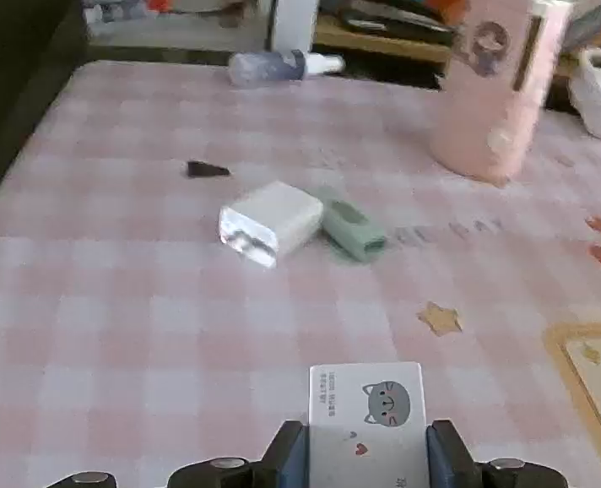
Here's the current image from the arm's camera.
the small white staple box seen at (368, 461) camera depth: 5.1 in
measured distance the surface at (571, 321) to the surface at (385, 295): 4.9 in
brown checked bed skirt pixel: not in this picture
